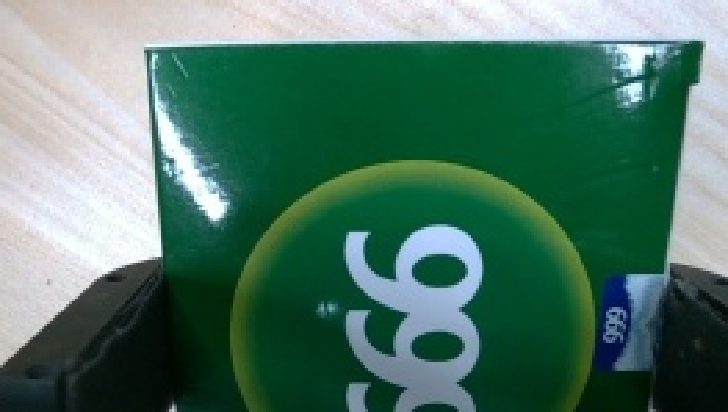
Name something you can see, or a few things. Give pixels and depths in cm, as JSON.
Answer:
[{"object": "green carton", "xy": [411, 324], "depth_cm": 8.4}]

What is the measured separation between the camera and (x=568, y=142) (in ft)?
0.261

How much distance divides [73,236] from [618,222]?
0.140m

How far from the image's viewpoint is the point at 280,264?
0.084 meters

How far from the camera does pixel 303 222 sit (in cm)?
8.3

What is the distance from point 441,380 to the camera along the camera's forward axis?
8.5cm

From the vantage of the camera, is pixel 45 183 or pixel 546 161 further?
pixel 45 183

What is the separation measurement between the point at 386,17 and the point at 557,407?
106mm

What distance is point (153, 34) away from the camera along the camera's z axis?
15.5 centimetres

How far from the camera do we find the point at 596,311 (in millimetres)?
83

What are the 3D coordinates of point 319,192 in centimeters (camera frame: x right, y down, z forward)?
(-0.6, -0.2, 8.2)

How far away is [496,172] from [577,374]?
32 mm

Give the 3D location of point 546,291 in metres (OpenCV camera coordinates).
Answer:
(0.025, 0.012, 0.083)

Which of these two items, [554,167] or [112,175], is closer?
[554,167]

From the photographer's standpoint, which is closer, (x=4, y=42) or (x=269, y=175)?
(x=269, y=175)

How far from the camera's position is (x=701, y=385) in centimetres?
7.8

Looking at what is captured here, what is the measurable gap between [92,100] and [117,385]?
0.107m

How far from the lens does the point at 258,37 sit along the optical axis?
156 millimetres
